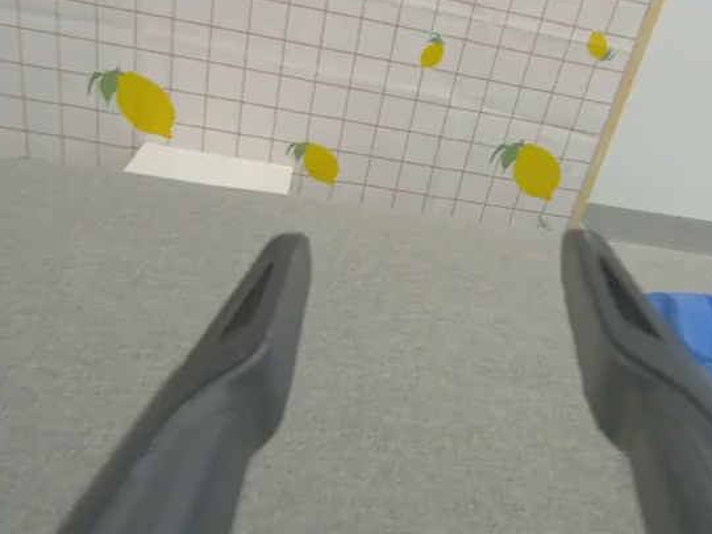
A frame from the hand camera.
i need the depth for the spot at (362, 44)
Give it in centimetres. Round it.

Around 86 centimetres.

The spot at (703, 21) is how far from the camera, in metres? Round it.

0.99 metres, roughly.

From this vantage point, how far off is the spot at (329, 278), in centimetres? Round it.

The spot at (329, 278) sits about 37 centimetres away.

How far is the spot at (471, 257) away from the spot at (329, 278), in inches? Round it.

About 4 inches, straight-line.

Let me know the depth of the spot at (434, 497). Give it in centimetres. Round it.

Maybe 26 centimetres.

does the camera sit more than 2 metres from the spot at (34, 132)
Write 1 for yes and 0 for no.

0

